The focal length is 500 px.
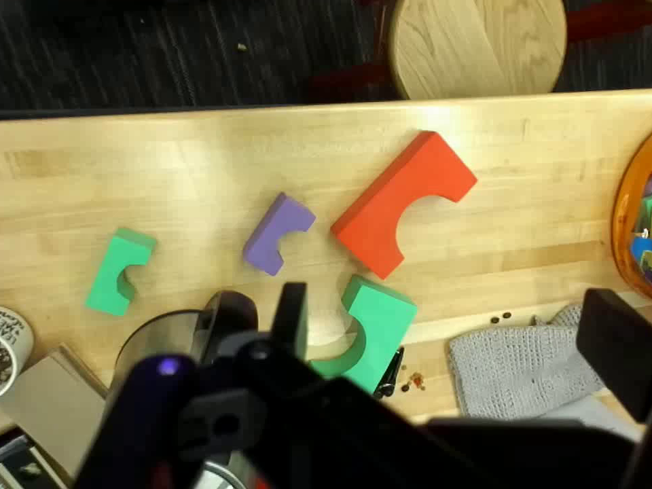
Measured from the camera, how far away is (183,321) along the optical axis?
0.534 m

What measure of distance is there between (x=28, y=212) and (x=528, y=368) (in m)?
0.598

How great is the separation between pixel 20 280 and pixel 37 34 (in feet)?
3.556

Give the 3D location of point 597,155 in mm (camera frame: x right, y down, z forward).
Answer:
(336, -110, 601)

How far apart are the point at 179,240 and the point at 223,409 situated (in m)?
0.435

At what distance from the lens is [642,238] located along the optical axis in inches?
23.13

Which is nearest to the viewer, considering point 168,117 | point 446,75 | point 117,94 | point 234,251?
point 168,117

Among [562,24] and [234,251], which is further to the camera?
[562,24]

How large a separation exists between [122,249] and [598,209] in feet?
1.845

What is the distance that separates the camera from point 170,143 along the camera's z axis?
50.0cm

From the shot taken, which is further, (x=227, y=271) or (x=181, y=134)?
(x=227, y=271)

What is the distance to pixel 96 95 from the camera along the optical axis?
4.520 ft

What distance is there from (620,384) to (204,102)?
143.7cm

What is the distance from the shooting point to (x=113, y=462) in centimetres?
8.2

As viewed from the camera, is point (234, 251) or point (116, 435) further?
point (234, 251)

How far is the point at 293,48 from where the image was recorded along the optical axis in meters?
1.439

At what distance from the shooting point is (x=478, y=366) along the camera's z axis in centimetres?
62.9

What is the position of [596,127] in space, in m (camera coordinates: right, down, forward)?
(0.329, -0.143, 0.590)

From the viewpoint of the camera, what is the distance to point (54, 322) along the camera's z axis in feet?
1.726

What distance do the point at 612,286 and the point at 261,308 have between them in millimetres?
476

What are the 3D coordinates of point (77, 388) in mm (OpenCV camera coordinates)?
(-259, 151, 537)

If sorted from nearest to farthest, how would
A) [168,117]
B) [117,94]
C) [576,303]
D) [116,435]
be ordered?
[116,435], [168,117], [576,303], [117,94]

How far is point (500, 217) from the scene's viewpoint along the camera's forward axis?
598mm
